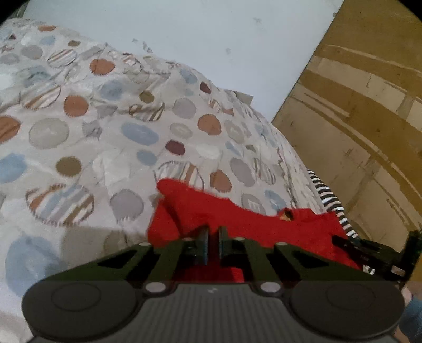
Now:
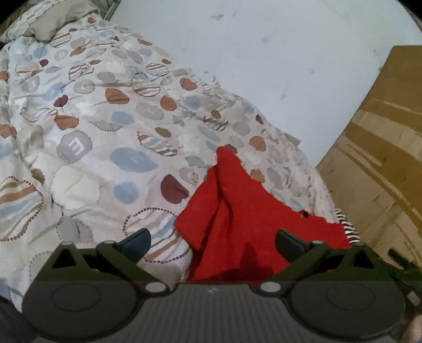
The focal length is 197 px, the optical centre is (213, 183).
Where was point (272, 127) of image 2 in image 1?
[221, 92]
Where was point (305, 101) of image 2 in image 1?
[253, 52]
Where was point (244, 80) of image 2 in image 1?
[179, 40]
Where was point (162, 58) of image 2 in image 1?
[69, 41]
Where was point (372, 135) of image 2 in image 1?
[334, 83]
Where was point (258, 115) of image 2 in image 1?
[202, 83]
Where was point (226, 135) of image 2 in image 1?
[166, 125]
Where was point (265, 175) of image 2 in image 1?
[229, 173]
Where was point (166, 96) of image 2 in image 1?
[72, 96]
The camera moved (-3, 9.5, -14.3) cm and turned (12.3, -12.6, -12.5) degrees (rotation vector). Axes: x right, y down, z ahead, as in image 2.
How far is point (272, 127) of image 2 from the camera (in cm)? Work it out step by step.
In image 1: (221, 92)
Lens distortion: too large to triangulate
Depth by eye ≈ 77.2 cm
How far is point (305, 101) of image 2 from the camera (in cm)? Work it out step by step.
In image 1: (253, 52)
Lens distortion: too large to triangulate
Depth by eye ≈ 132.3 cm
